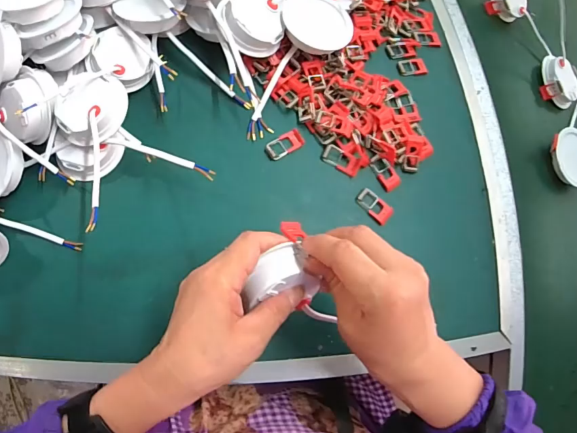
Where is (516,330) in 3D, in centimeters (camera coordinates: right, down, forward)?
(26.5, 12.0, 40.7)

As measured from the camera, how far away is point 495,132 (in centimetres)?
44.6

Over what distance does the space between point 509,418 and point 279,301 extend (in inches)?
8.28

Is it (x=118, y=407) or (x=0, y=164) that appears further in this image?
(x=0, y=164)

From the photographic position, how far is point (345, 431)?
14.00 inches

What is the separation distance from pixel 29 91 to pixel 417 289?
0.348 m

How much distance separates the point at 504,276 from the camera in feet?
1.341

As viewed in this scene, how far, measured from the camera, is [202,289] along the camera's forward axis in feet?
0.818

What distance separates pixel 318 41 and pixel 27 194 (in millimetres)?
326

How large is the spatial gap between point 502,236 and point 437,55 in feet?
0.703

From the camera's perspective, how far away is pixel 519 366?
0.405 metres

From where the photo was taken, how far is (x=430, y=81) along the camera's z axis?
0.443 m

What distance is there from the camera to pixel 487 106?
1.478 ft

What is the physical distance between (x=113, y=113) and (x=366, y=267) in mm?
252

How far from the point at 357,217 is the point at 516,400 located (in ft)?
0.730

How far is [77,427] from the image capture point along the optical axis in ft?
0.732

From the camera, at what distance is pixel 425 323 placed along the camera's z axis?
0.251m

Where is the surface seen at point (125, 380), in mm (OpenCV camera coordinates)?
(-101, 107, 240)

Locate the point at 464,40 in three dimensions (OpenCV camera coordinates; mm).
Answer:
(238, -217, 469)
